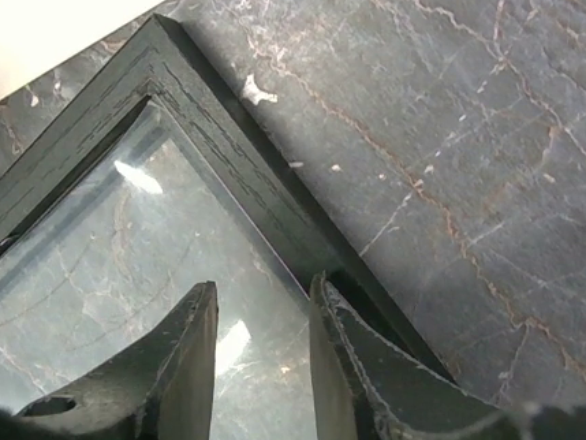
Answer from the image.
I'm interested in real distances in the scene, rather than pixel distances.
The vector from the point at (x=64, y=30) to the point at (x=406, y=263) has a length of 124 millimetres.
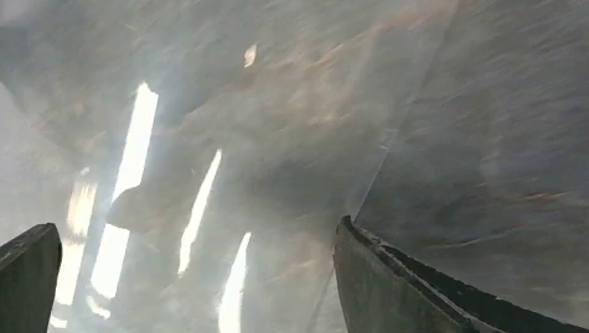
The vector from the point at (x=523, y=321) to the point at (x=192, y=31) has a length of 122 millimetres.
